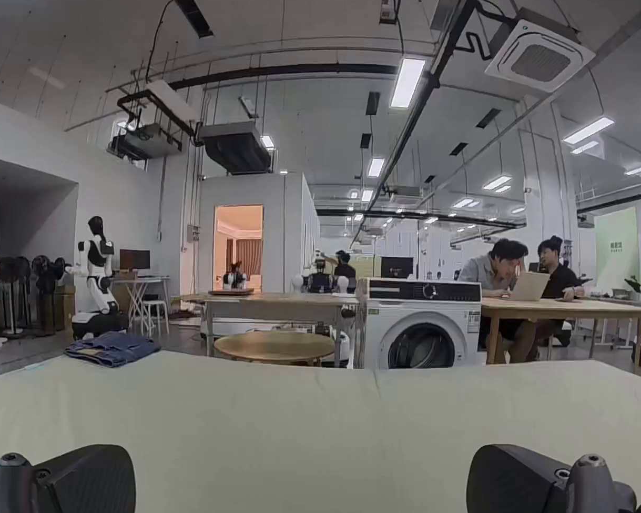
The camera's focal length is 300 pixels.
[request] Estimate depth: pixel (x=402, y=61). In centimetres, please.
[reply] about 310.7 centimetres
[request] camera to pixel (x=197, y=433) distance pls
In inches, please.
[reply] about 16.4 inches
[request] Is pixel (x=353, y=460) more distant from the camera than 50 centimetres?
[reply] no
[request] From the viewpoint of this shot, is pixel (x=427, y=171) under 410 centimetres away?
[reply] no
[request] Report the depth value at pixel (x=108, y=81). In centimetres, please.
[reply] about 460.0 centimetres
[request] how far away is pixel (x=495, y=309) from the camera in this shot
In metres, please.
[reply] about 1.353 metres
